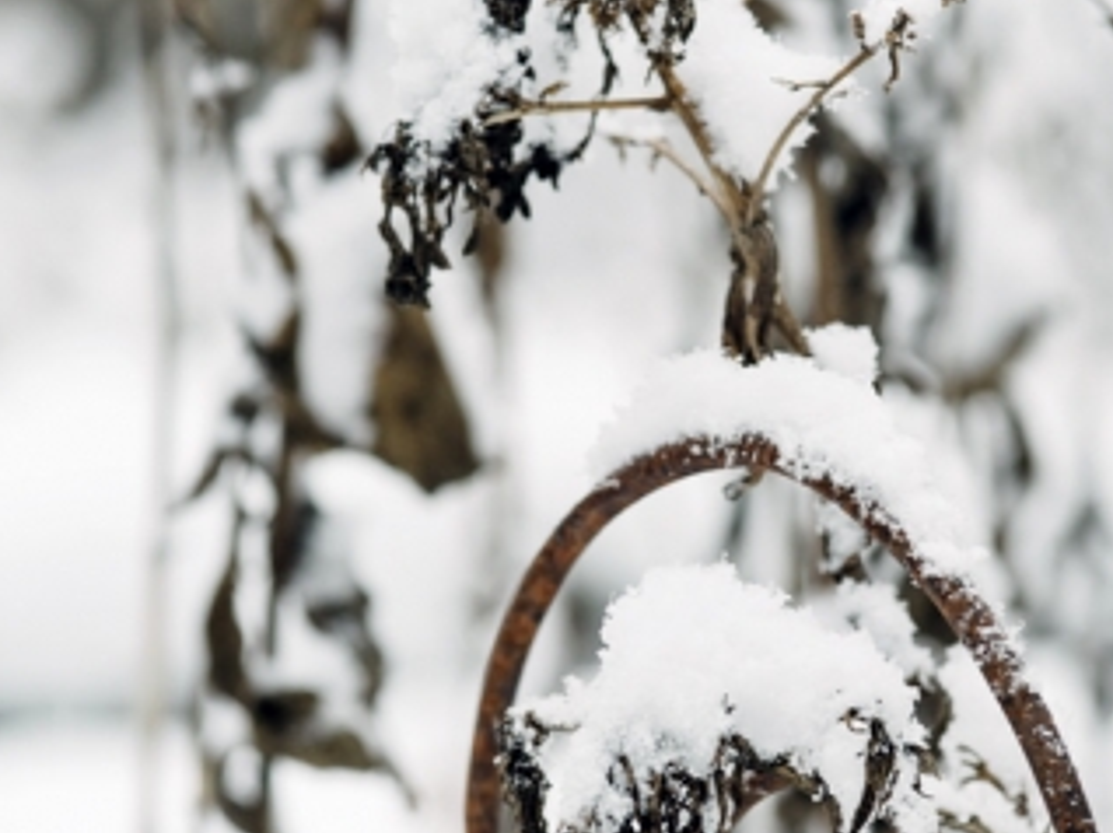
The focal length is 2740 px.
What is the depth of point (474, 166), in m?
0.441
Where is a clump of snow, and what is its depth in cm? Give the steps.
Position in the image: (719, 694)
Opposite edges: (530, 708), (911, 694)
Size in the image = sqrt((911 - 530)^2 + (708 - 694)^2) = 381 px
Actual size ≈ 6.1 cm
Depth = focal length * actual size / size in the image = 2740 * 6.1 / 381 = 43.9 cm
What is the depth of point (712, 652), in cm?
44.3
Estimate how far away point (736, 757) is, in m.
0.435
